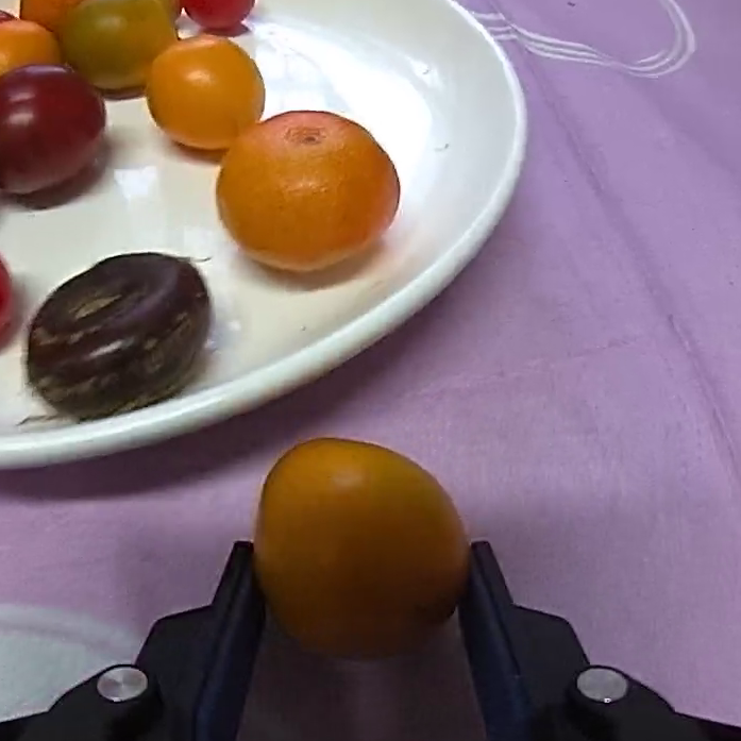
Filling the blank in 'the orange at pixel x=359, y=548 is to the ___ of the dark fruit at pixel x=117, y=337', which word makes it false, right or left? Left
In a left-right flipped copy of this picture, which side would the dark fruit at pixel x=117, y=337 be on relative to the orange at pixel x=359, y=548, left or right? Right
